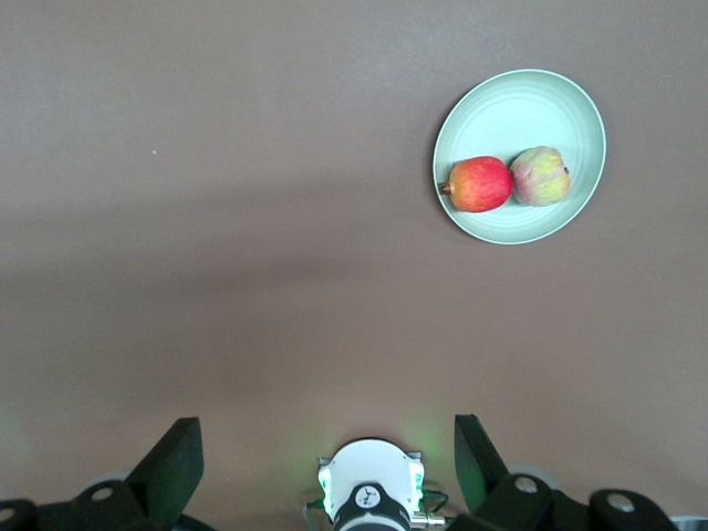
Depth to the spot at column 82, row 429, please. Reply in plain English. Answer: That's 75.8 centimetres.
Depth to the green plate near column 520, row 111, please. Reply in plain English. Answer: That's 55.3 centimetres.
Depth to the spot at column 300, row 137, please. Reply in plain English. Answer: That's 57.6 centimetres.
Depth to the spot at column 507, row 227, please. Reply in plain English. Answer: That's 59.9 centimetres.
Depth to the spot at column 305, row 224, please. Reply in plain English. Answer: That's 61.7 centimetres.
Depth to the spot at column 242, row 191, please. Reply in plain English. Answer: That's 60.3 centimetres.
